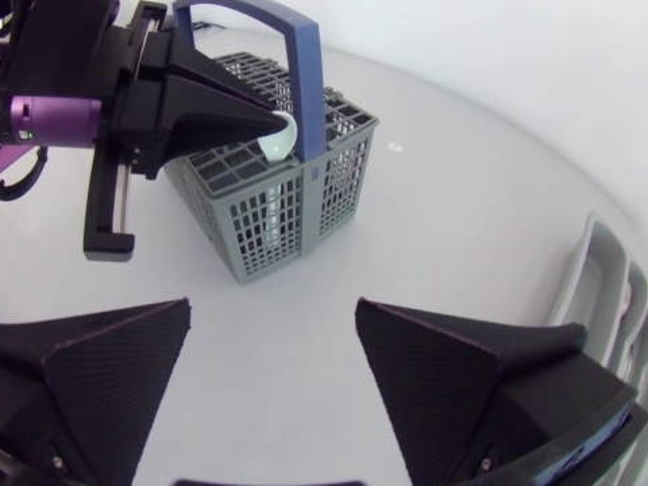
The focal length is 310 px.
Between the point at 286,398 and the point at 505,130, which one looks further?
the point at 505,130

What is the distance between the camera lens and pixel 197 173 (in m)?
0.18

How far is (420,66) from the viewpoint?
543 millimetres

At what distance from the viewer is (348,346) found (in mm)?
246

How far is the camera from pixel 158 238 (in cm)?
29.3

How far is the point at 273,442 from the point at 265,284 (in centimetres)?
14.0

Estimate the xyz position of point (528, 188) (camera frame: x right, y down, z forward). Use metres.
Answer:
(0.312, -0.075, 0.382)

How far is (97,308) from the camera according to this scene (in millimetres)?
238

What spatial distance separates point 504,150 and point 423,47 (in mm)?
267

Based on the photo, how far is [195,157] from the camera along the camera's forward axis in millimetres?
195

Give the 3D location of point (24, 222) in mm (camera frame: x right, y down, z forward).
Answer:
(-427, -24, 285)

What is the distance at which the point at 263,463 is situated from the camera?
0.605 ft

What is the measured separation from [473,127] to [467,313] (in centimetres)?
34.4

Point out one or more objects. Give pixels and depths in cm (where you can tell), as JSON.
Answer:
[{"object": "blue handle", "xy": [305, 61], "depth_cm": 14.6}, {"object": "white utensil", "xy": [286, 138], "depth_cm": 17.6}, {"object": "grey drawer tray", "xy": [613, 311]}, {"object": "grey mesh basket", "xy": [262, 215]}]

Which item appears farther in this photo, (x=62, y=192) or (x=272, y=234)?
(x=62, y=192)

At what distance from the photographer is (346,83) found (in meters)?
0.51

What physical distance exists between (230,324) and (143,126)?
18.9 cm

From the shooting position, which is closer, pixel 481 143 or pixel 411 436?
pixel 411 436
